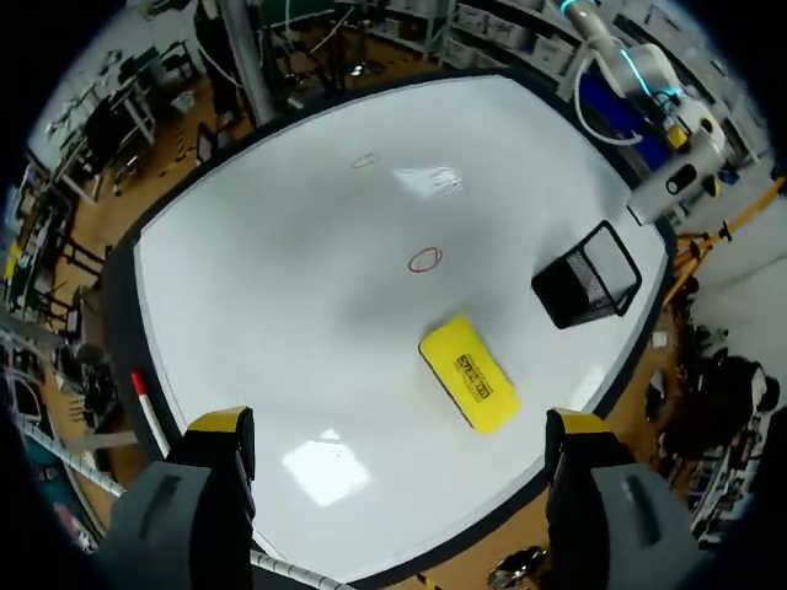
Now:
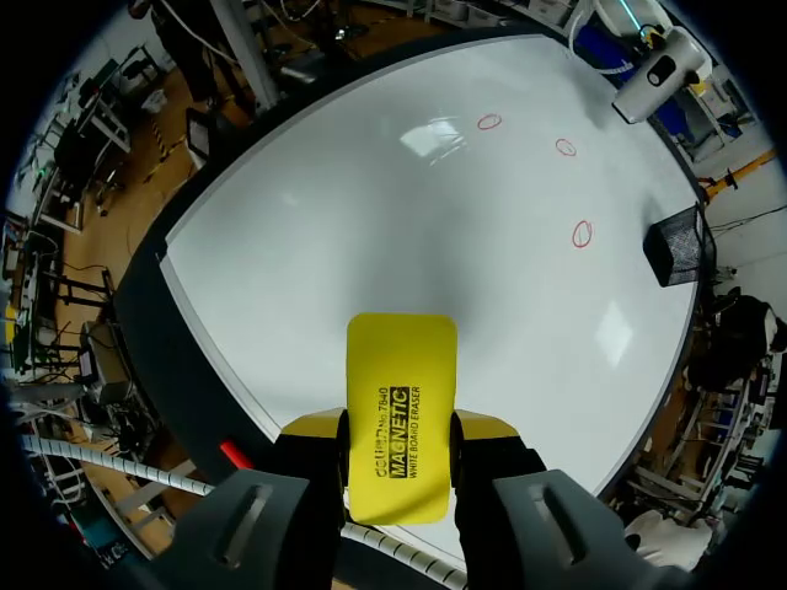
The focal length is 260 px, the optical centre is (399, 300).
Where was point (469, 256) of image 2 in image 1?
[294, 270]
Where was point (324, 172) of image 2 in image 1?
[230, 202]
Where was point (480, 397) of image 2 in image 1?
[277, 383]
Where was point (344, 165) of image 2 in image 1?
[243, 198]
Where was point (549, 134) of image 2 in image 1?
[429, 168]
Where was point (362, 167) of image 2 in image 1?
[252, 200]
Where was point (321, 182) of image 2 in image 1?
[226, 209]
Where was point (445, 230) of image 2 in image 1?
[284, 249]
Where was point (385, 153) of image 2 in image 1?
[270, 190]
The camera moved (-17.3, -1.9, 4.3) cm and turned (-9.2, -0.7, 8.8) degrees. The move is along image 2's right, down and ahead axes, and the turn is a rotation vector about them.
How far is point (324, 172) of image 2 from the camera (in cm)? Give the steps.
In image 1: (230, 202)
Lens distortion: too large to triangulate
Depth ≈ 21.4 cm
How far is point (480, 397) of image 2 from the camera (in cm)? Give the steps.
In image 1: (277, 383)
Lens distortion: too large to triangulate
Depth ≈ 19.8 cm
